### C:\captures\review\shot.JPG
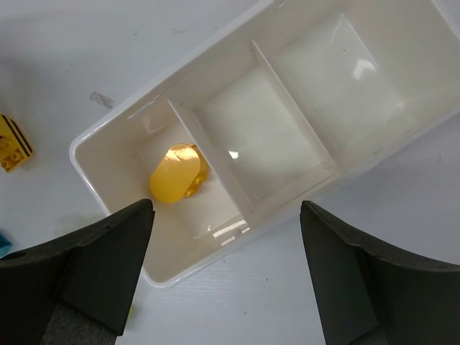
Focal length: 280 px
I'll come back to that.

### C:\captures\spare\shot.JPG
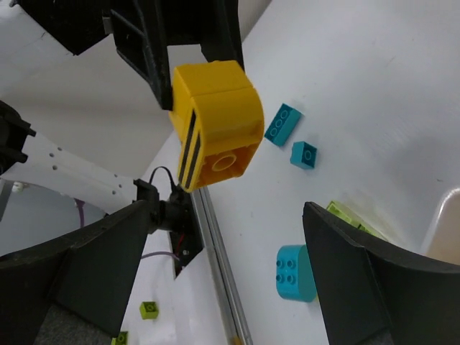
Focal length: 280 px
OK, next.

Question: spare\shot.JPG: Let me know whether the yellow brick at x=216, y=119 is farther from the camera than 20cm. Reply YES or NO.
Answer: NO

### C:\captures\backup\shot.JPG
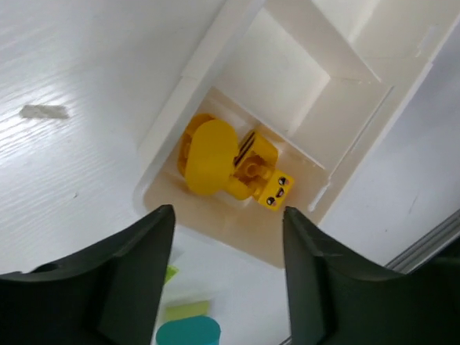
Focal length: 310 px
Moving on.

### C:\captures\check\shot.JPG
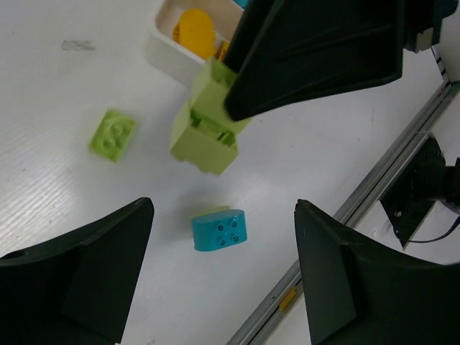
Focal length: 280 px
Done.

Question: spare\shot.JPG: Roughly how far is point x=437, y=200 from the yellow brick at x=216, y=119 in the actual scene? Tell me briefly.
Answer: ~26.3cm

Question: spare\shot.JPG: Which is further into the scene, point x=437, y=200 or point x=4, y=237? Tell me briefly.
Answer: Looks like point x=4, y=237.

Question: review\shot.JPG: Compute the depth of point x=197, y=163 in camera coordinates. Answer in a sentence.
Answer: The depth is 27.1cm.

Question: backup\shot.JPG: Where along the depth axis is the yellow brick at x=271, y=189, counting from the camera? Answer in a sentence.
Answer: Its depth is about 26.6cm.

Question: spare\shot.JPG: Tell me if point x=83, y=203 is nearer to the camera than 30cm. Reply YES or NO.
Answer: NO

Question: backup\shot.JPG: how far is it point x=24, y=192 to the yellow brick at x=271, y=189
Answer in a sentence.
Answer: It comes to 19.7cm.

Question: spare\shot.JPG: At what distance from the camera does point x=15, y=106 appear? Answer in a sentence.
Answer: Point x=15, y=106 sits about 64.2cm away.

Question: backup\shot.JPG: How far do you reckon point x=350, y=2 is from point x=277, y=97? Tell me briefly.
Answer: Best guess: 11.6cm.

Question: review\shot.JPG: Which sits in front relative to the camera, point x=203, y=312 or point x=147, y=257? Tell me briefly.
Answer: Looks like point x=147, y=257.

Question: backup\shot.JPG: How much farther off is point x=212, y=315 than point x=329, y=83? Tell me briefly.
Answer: Close to 4.7cm.

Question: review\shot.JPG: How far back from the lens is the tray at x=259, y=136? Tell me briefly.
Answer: 29.4cm.

